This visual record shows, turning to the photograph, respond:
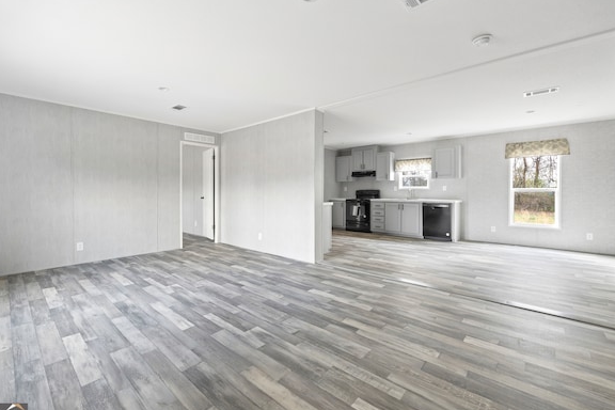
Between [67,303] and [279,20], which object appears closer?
[279,20]

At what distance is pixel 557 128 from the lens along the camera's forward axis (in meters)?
5.57

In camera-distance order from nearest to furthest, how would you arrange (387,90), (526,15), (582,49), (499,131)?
(526,15) < (582,49) < (387,90) < (499,131)

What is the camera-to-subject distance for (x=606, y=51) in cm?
262

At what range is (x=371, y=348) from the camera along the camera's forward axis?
2055 mm

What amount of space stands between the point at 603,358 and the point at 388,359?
1.52 metres

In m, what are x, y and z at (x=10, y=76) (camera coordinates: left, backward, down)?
(3.50, -3.09, -1.52)

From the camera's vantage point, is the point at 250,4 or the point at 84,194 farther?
the point at 84,194

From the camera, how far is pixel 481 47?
8.34 feet

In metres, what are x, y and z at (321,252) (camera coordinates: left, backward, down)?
(-0.23, -4.60, 0.78)

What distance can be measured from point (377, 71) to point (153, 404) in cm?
342

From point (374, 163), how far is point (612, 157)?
15.1 feet

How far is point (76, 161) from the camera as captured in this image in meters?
4.23

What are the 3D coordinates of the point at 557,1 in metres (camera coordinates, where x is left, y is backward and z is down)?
(-1.76, -1.93, -1.44)

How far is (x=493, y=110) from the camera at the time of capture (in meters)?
4.54

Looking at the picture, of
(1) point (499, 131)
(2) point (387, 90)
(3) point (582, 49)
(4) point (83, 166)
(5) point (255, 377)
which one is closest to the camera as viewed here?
(5) point (255, 377)

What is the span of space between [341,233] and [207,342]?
19.3 feet

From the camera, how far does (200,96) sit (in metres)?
3.81

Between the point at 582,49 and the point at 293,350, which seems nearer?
the point at 293,350

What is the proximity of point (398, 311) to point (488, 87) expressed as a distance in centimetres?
301

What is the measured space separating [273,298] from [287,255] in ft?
5.99

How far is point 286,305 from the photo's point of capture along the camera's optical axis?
279cm

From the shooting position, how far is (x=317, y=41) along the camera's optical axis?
95.2 inches
